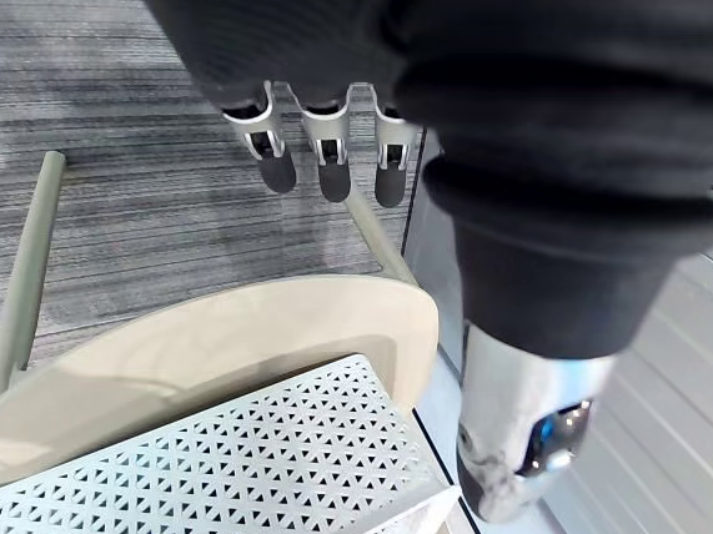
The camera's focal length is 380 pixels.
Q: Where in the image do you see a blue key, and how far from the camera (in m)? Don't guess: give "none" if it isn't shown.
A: none
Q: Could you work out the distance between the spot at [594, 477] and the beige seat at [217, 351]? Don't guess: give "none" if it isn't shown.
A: About 0.48 m.
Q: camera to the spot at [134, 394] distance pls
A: About 0.26 m.
